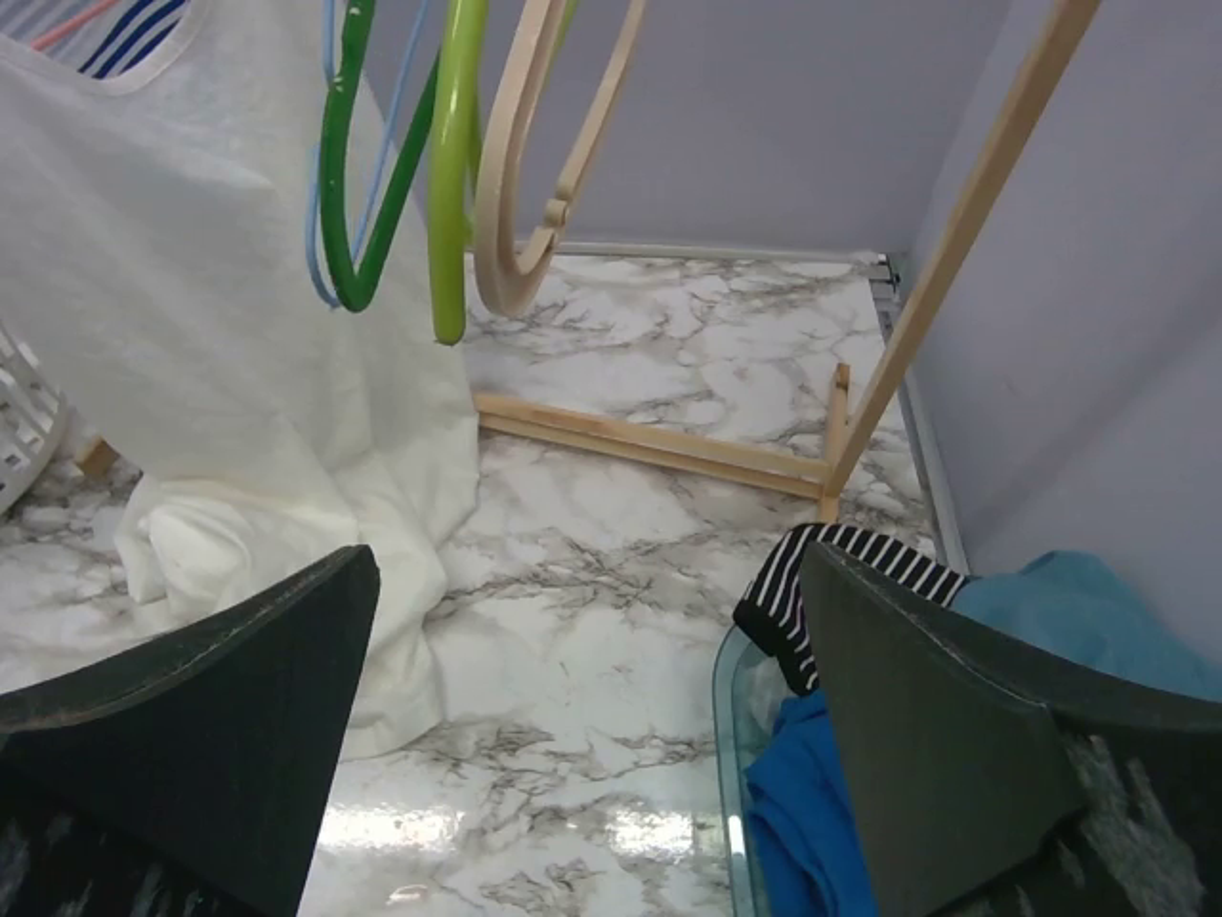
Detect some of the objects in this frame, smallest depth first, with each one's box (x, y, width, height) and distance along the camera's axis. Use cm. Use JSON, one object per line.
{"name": "green clothes hanger", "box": [428, 0, 61, 344], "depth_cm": 20.0}
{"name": "beige clothes hanger", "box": [474, 0, 173, 315], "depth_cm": 21.9}
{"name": "blue cloth", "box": [951, 552, 271, 149], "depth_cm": 39.9}
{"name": "white garment", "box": [0, 0, 477, 757], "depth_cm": 42.0}
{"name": "blue cloth", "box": [747, 690, 129, 227], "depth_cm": 43.4}
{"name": "black white striped cloth", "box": [733, 523, 237, 172], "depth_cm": 45.8}
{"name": "clear plastic bin", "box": [712, 627, 78, 290], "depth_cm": 47.6}
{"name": "wooden clothes rack", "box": [475, 0, 625, 522], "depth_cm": 59.3}
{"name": "white plastic laundry basket", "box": [0, 325, 69, 189], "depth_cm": 62.0}

